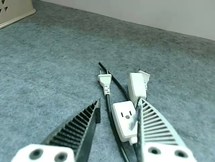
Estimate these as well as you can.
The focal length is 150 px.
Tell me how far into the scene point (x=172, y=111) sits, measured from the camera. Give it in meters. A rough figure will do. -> 0.23 meters
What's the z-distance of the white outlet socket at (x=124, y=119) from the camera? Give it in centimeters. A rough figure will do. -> 18 centimeters
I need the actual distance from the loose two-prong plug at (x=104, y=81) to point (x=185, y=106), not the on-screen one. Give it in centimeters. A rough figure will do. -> 13 centimeters
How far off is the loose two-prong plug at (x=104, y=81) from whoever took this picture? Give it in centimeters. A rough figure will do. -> 24 centimeters
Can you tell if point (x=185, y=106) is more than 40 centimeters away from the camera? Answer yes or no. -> no
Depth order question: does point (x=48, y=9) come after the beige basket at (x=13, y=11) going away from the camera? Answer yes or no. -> yes
